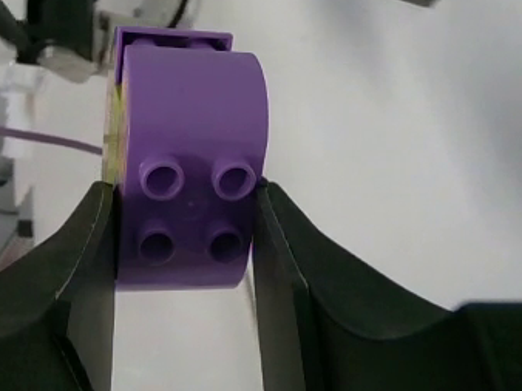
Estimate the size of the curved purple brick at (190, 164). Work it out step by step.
True size: about 6.7 cm
Edge pixels: (187, 288), (194, 31)
Apparent size = sqrt((194 - 187)^2 + (288 - 31)^2) = 257 px
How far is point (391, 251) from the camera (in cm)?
35.9
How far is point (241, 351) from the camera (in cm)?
46.2
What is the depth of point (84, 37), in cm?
55.3
